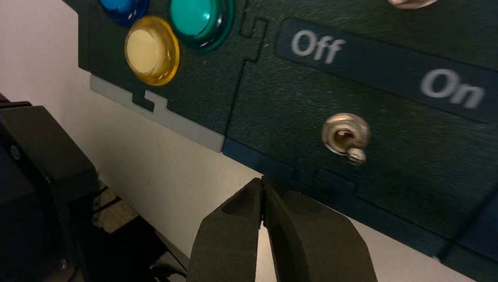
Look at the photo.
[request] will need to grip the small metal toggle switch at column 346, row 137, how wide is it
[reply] about 0.017 metres
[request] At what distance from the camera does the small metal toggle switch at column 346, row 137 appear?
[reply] about 0.096 metres
